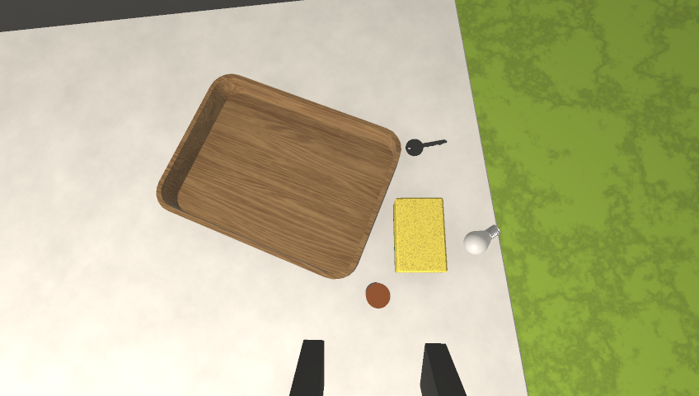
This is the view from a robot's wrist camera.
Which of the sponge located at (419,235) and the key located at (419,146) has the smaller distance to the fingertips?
The sponge.

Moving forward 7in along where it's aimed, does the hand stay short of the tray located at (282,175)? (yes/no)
Yes.

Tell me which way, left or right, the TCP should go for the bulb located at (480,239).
Right.

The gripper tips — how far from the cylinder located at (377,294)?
9.3in.

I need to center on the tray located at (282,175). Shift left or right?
Left.

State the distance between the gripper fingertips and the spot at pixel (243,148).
15.9in.

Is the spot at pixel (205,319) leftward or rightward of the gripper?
Left.

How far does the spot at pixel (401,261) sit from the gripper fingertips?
11.0in.

